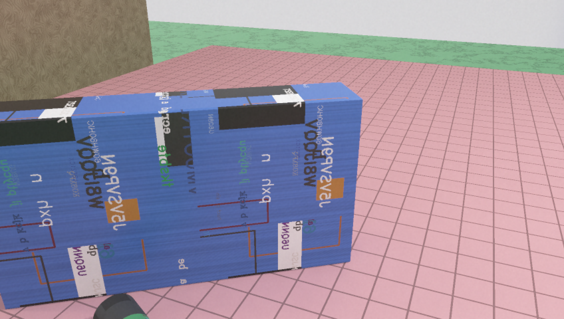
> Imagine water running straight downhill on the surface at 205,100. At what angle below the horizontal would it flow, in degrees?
0
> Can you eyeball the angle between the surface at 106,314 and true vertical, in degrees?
54
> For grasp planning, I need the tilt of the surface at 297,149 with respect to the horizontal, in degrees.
90
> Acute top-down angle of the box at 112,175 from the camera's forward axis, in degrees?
78
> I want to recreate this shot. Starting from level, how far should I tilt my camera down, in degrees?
25
